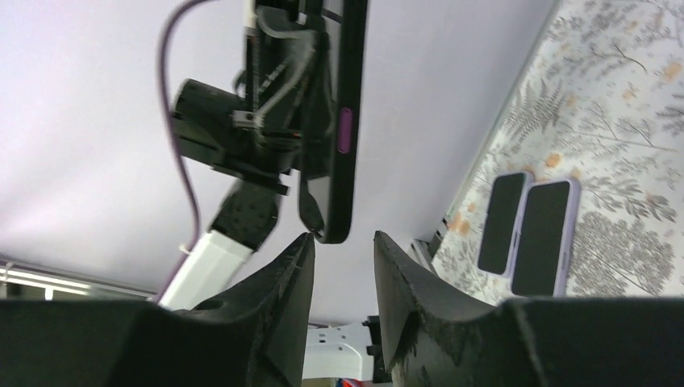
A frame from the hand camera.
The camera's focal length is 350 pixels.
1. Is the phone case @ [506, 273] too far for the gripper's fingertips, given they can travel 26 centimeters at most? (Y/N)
Y.
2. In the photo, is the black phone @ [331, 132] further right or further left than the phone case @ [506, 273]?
left
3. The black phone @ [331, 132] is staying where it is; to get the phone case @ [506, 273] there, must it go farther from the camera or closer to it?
closer
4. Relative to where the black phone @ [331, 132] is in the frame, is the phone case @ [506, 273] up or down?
down
